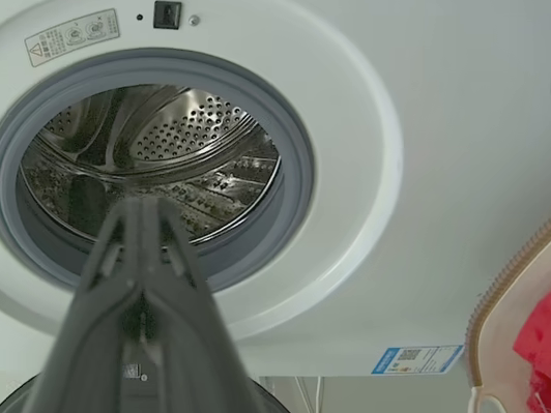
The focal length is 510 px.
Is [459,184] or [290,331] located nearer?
[459,184]

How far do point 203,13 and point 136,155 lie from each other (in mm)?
541

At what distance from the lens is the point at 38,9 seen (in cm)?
36.4

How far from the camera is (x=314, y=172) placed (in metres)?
0.55

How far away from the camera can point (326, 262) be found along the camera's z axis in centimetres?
64.1

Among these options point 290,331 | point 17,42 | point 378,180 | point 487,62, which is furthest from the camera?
point 290,331

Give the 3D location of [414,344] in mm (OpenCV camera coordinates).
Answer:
(179, 184, 771)

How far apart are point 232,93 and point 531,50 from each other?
0.25 meters

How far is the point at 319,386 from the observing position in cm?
137.1

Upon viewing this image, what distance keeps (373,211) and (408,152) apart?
8.6 cm

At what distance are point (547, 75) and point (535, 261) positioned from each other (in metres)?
0.17

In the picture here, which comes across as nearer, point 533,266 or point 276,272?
point 533,266

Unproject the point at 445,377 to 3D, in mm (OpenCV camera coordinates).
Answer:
(254, 265, 902)

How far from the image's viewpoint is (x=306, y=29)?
437mm

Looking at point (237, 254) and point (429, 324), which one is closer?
point (237, 254)

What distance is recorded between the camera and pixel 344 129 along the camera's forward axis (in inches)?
20.35

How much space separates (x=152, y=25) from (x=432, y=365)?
0.64 metres

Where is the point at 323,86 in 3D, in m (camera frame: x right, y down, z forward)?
(0.040, -0.108, 0.480)

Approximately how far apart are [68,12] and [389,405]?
93.6cm

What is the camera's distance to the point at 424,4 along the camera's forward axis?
43.3 cm

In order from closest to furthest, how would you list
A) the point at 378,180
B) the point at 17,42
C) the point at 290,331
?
the point at 17,42, the point at 378,180, the point at 290,331

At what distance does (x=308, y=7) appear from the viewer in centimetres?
40.8

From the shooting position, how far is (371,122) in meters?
0.52
